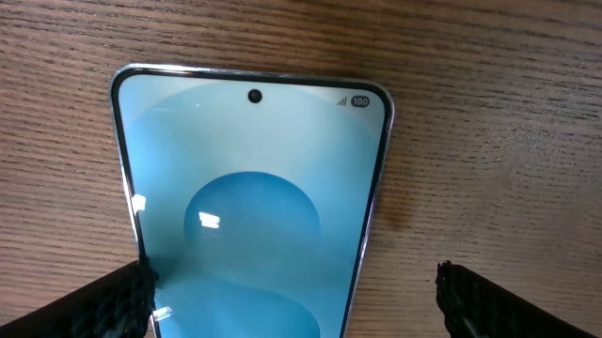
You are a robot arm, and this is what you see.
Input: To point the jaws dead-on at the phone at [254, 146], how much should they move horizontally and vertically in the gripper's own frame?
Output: You'd move 0.5 inches left and 1.6 inches up.
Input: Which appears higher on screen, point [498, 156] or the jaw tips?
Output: In the image, point [498, 156] appears higher than the jaw tips.
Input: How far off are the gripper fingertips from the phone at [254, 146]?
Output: I'd put it at 1.7 inches.
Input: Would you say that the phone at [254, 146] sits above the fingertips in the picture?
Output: Yes.
